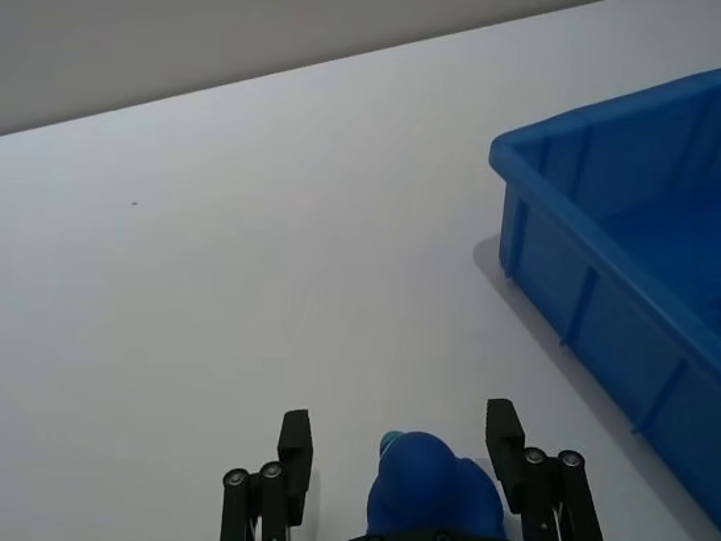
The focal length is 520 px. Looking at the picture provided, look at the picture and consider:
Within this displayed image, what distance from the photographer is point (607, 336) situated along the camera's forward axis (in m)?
0.195

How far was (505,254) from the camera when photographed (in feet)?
0.840

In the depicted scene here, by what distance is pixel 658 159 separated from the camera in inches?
10.08

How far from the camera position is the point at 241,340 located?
0.772 feet

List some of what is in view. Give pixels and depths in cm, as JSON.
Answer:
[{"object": "small blue rounded knob", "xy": [428, 485], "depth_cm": 14.6}, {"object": "box", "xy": [632, 105], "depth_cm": 22.5}]

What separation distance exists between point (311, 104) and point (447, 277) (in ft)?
0.598

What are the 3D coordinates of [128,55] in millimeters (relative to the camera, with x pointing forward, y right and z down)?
(375, -170, -157)

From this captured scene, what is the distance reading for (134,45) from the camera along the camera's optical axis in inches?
14.65

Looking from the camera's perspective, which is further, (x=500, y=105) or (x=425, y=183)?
(x=500, y=105)

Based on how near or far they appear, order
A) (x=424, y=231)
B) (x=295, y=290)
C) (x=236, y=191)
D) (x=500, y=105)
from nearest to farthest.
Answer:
(x=295, y=290), (x=424, y=231), (x=236, y=191), (x=500, y=105)

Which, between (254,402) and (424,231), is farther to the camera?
(424,231)

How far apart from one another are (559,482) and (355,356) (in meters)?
0.108

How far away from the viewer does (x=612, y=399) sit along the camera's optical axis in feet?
0.697

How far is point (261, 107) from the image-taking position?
0.372 m

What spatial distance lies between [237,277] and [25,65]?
24.2 cm

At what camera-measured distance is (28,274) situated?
0.867 feet

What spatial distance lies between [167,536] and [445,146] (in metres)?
0.259

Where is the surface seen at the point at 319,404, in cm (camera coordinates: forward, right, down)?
(22.0, -1.7, 5.6)
